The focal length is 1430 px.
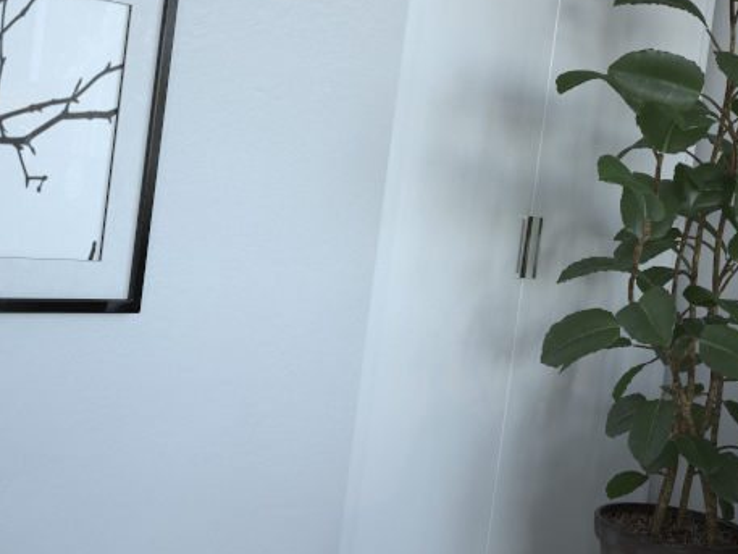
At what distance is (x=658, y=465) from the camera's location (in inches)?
108

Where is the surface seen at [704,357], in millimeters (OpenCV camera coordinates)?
(611, 146, 2601)

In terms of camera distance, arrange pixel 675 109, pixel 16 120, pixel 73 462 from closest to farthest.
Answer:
1. pixel 16 120
2. pixel 73 462
3. pixel 675 109

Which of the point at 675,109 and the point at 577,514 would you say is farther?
the point at 577,514

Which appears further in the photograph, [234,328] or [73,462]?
[234,328]

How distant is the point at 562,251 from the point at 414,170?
0.52 meters

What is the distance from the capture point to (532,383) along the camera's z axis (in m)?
3.07

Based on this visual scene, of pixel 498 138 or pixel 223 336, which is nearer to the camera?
pixel 223 336

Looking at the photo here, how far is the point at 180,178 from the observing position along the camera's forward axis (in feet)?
7.14

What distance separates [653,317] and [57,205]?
1041mm

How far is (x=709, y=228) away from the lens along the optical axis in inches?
112

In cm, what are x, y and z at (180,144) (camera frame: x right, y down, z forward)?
(-29, -20, 216)

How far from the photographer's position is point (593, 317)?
2.67m

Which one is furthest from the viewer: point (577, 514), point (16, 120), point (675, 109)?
point (577, 514)

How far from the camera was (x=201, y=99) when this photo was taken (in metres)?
2.18

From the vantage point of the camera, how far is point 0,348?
200cm

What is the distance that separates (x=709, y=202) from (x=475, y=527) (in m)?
0.88

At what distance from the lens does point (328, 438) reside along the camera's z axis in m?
2.50

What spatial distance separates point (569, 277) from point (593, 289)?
416 millimetres

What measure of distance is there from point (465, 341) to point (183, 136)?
36.5 inches

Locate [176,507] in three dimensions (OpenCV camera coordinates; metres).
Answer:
(-0.30, 0.36, 2.28)

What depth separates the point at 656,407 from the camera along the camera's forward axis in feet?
8.73

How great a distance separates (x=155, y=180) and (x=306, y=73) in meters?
0.35
